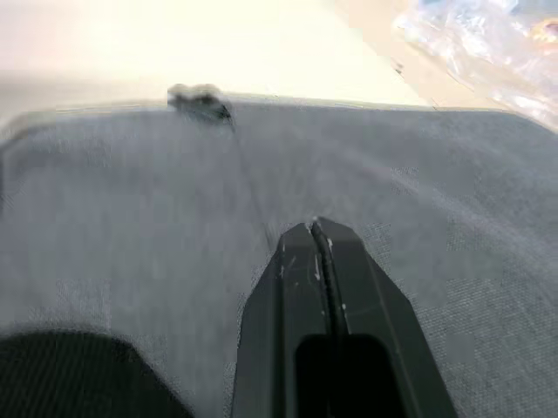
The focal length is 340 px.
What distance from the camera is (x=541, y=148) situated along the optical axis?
0.173 meters

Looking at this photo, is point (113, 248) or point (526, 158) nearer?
point (113, 248)

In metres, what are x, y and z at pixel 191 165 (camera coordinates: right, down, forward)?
(-0.032, -0.015, 0.124)

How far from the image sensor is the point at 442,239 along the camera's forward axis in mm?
108

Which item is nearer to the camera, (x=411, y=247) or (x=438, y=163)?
(x=411, y=247)

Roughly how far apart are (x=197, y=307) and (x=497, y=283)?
0.083 meters

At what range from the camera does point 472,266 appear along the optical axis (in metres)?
0.101

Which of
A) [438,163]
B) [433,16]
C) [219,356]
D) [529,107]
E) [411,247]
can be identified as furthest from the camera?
[433,16]

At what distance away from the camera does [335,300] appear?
0.203ft

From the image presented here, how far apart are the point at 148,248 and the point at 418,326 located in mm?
72

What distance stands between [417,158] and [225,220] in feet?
0.288

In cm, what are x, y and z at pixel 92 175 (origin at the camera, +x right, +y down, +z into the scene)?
(-6.3, -1.0, 11.4)

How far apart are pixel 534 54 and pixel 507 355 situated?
34.7cm

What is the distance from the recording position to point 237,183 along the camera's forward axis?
4.72 inches

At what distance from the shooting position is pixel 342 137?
14.7 centimetres

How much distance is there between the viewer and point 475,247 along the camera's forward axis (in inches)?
4.17

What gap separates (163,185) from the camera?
0.378ft

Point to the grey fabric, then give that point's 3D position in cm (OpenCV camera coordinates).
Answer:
(453, 225), at (5.7, 0.7, 11.2)
